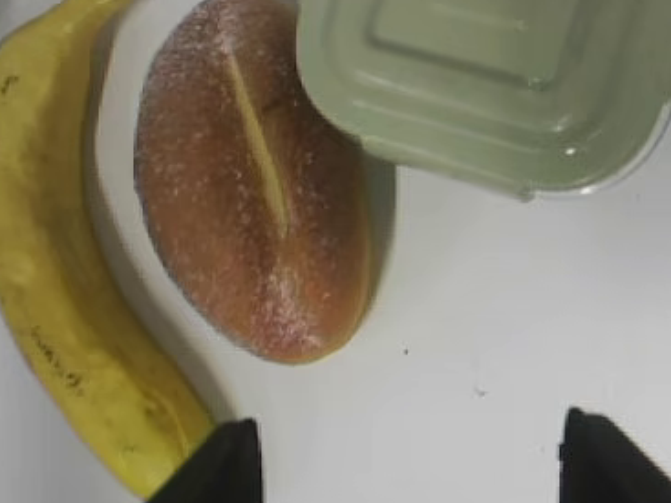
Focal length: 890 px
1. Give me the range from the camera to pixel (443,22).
Maybe 226mm.
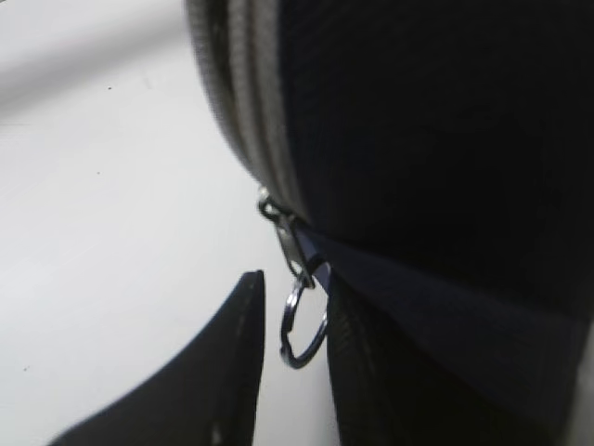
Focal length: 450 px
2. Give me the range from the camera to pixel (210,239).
Maybe 226mm.
